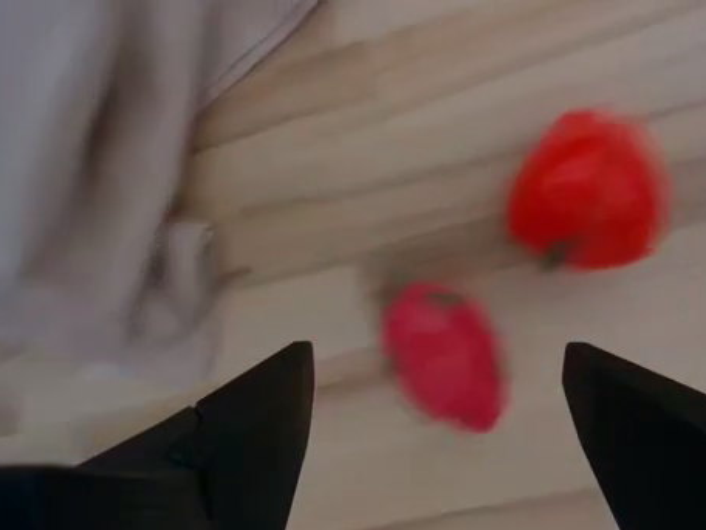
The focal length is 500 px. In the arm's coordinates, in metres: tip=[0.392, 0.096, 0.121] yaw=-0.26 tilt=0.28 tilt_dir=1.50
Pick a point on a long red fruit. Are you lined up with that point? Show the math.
Long red fruit: pixel (442, 355)
Where the gripper would land: (434, 317)
Gap right in the picture ≈ 0.003 m
Gap up in the picture ≈ -0.015 m
Picture right, in the arm's axes = (cos(yaw), sin(yaw)) = (cos(-0.26), sin(-0.26)) = (0.966, -0.257)
Picture up, in the arm's axes = (-sin(yaw), cos(yaw)) = (0.257, 0.966)
Move = gap right × picture right + gap up × picture up = 0.003 × (0.966, -0.257) + (-0.015) × (0.257, 0.966) = (-0.001, -0.015) m
New position = tip + move = (0.392, 0.096) + (-0.001, -0.015) = (0.391, 0.081) m
Length of the move = √((-0.001)² + (-0.015)²) = 0.015 m
Lined up (within 0.02 m)? 0.015 < 0.02, so yes
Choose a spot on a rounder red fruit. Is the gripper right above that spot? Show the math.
Rounder red fruit: pixel (587, 185)
Where the gripper would land: (434, 317)
Gap right in the picture ≈ 0.052 m
Gap up in the picture ≈ 0.049 m
Picture right, in the arm's axes = (cos(yaw), sin(yaw)) = (cos(-0.26), sin(-0.26)) = (0.966, -0.257)
Picture up, in the arm's axes = (-sin(yaw), cos(yaw)) = (0.257, 0.966)
Move = gap right × picture right + gap up × picture up = 0.052 × (0.966, -0.257) + 0.049 × (0.257, 0.966) = (0.063, 0.034) m
New position = tip + move = (0.392, 0.096) + (0.063, 0.034) = (0.455, 0.130) m
Length of the move = √(0.063² + 0.034²) = 0.072 m
Lined up (within 0.02 m)? 0.072 ≥ 0.02, so no
